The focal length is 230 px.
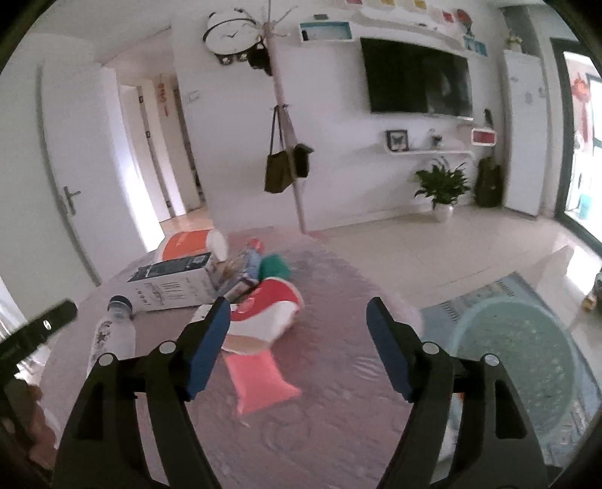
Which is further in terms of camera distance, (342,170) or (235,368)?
(342,170)

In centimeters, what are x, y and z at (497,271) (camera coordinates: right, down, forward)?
(126.4, 16.6, 107.9)

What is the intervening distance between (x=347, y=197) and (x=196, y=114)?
1.307 metres

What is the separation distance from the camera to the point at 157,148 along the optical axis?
2.394 meters

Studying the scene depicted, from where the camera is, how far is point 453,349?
234 millimetres

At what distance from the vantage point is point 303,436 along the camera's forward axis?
0.131 metres

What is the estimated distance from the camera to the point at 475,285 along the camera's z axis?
1.052 m

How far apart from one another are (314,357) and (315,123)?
158.1cm

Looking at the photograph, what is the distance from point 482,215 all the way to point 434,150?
0.782 m

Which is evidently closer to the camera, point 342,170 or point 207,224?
point 342,170

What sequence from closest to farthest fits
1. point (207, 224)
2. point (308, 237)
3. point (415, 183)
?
point (308, 237), point (415, 183), point (207, 224)

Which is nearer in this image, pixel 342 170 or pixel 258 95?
pixel 258 95

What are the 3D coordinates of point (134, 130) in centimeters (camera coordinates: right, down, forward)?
(-203.1, -141.2, 205.0)

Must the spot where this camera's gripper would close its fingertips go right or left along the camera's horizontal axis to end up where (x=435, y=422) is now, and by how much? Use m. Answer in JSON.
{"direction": "right", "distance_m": 0.035}

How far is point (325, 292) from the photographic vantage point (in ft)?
0.850

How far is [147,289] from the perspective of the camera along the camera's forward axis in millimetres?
256

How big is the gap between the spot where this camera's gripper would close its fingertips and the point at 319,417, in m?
0.099

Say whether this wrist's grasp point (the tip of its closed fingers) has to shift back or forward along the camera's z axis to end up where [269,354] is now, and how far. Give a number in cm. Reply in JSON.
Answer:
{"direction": "forward", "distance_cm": 5.4}

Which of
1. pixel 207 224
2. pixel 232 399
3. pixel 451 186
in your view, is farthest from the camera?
pixel 207 224

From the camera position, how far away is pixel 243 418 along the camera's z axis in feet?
0.485

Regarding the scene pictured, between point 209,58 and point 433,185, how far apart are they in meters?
1.918

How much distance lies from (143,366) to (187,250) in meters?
0.286

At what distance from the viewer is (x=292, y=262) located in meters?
0.315

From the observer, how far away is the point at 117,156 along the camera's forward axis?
55.79 inches

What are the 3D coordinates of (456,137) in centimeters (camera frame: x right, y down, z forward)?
(138.8, -95.2, 154.0)

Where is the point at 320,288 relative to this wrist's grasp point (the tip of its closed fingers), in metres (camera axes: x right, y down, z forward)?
(0.023, 0.014, 0.136)

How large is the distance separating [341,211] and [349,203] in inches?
3.63
